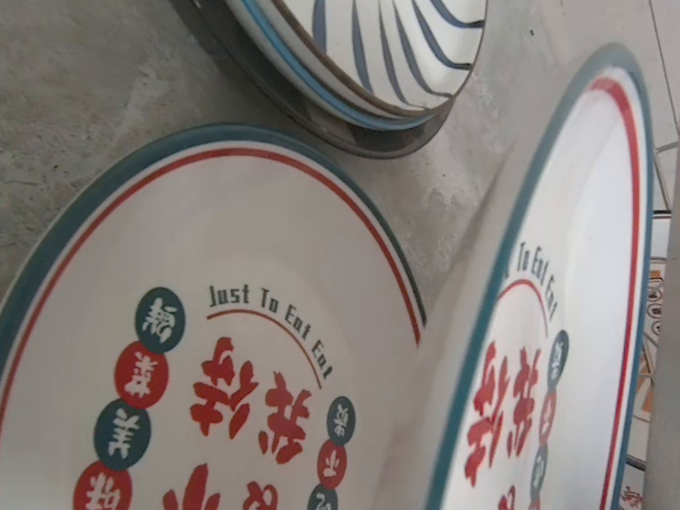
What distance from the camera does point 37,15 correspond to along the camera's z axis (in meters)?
0.170

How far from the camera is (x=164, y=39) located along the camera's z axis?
0.204 metres

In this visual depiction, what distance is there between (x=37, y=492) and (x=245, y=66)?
0.129 m

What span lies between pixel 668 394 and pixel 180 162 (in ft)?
0.750

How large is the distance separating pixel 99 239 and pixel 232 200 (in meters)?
0.051

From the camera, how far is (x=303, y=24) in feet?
0.708

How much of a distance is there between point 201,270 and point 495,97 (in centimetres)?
28.9

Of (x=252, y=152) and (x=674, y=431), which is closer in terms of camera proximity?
(x=252, y=152)

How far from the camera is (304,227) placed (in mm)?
226

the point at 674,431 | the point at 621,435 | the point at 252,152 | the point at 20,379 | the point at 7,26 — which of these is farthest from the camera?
the point at 674,431

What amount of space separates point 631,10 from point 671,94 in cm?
8.3

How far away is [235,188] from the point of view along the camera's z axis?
19.9 centimetres

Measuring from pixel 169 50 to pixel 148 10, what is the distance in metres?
0.013

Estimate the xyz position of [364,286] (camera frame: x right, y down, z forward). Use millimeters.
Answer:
(9, 14, 253)

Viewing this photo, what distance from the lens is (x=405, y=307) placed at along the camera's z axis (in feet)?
0.886

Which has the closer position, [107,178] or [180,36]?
[107,178]

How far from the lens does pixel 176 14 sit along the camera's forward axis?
20.9 centimetres

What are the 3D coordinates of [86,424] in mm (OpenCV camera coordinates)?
(-67, 42, 156)

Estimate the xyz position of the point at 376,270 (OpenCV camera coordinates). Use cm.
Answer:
(1.4, 0.7, 25.5)

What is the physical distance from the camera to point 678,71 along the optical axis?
21.27 inches

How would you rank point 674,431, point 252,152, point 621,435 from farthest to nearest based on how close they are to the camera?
point 674,431 → point 621,435 → point 252,152

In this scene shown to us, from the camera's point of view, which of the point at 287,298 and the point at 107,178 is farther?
the point at 287,298

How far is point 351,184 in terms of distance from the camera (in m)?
0.238
